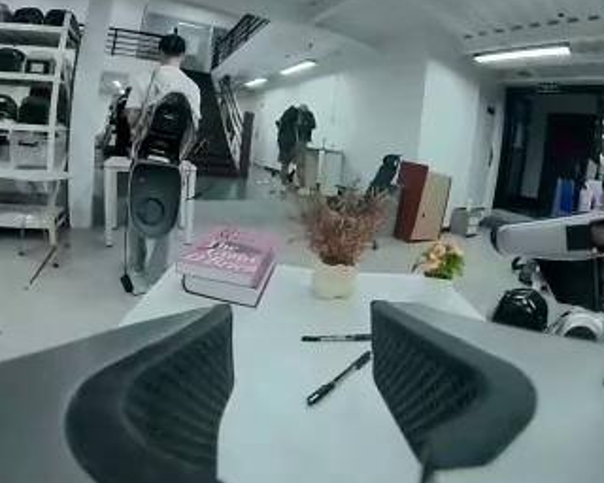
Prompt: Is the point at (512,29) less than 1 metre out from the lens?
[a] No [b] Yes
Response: a

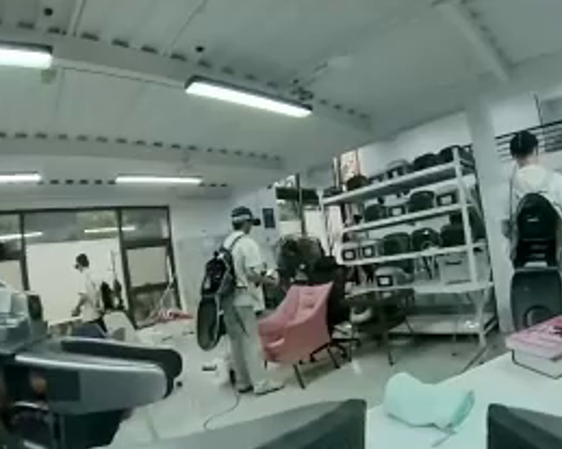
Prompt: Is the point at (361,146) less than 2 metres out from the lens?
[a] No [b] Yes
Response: a

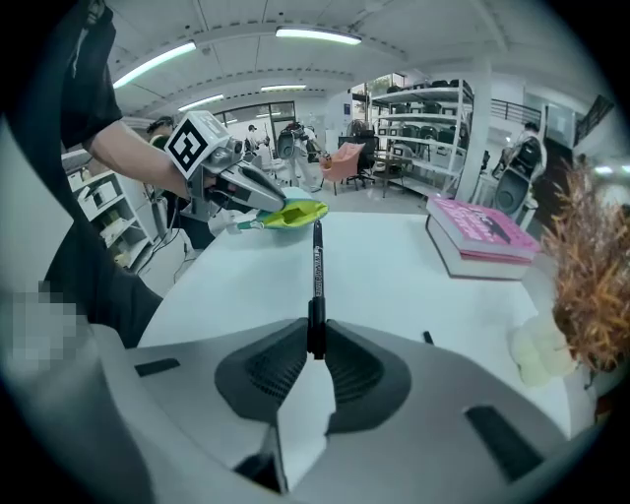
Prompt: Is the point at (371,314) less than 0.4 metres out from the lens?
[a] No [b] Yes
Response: b

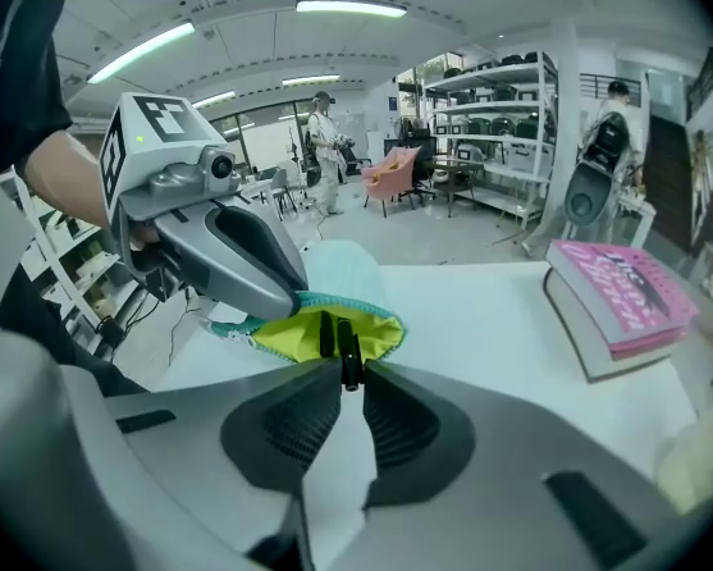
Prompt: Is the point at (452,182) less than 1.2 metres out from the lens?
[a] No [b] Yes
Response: a

